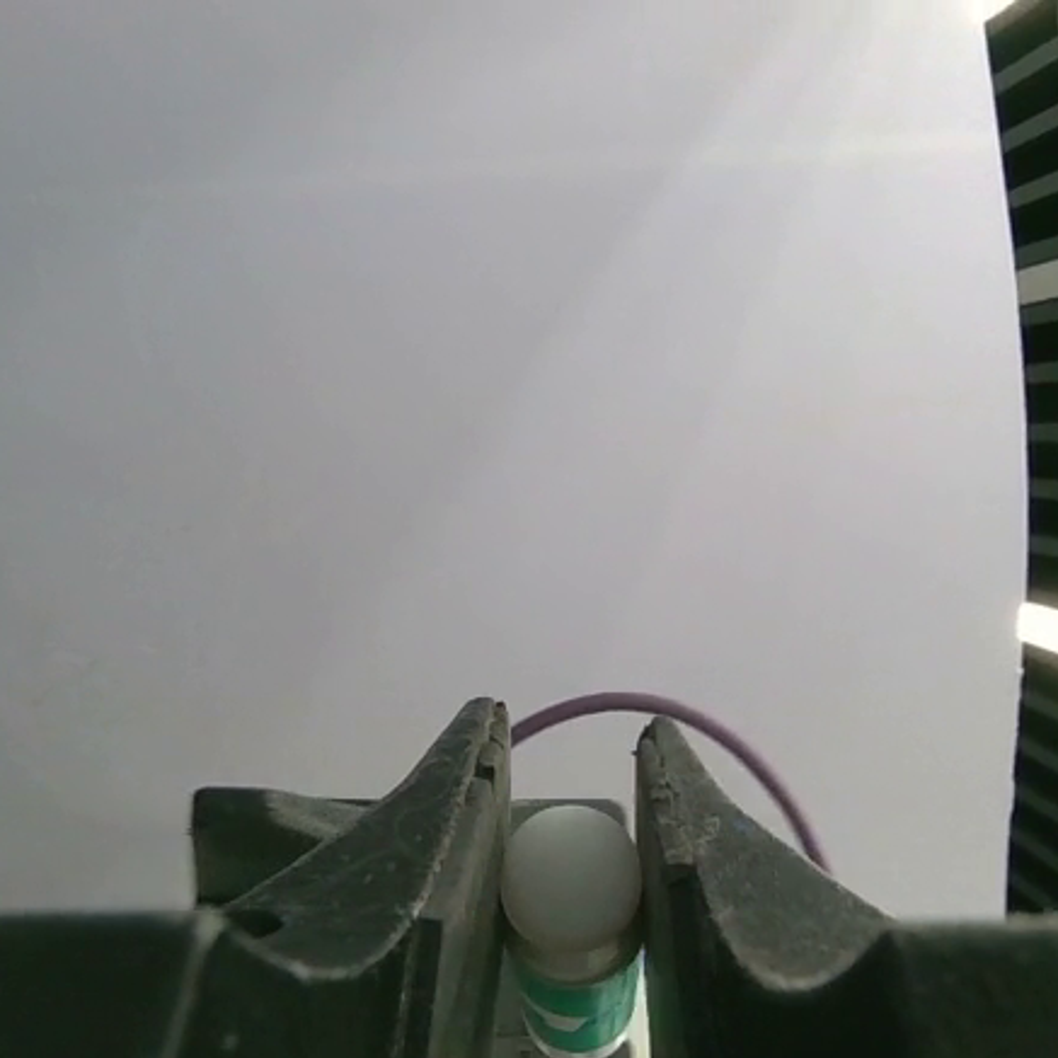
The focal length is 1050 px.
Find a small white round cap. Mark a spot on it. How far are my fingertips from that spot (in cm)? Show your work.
Where the fingertips would meet: at (572, 716), depth ~ 14.9 cm
Small white round cap: at (567, 865), depth ~ 13.4 cm
Ahead = object depth - fingertip depth = 13.4 - 14.9 = -1.5 cm
Right of the fingertips ~ 0.0 cm
Down from the fingertips ~ 1.7 cm
Total distance = sqrt(ahead**2 + right**2 + down**2) = sqrt((-1.5)**2 + 0.0**2 + 1.7**2) = 2.3 cm
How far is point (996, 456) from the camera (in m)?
0.80
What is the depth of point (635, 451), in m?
0.79
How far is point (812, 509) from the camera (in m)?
0.80
